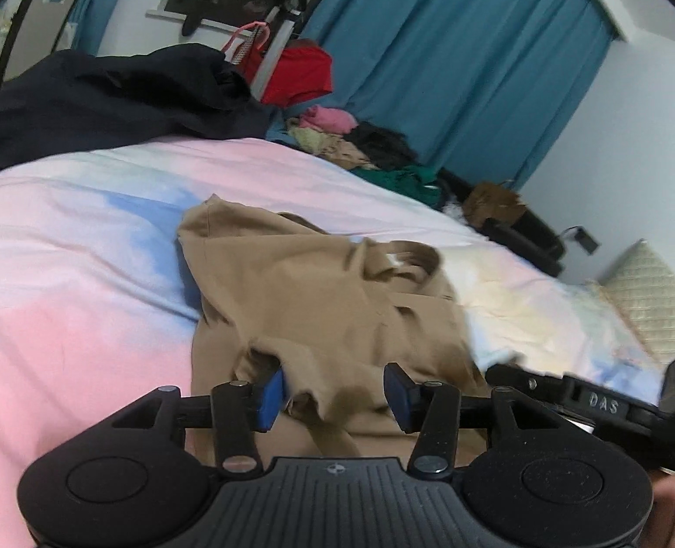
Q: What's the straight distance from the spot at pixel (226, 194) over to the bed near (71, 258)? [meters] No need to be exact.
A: ~0.21 meters
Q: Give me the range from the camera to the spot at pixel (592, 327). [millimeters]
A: ~809 millimeters
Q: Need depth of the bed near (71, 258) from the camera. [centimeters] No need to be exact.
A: ~20 centimeters
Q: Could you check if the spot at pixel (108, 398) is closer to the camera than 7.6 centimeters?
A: nope
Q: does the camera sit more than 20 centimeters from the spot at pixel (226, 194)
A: yep
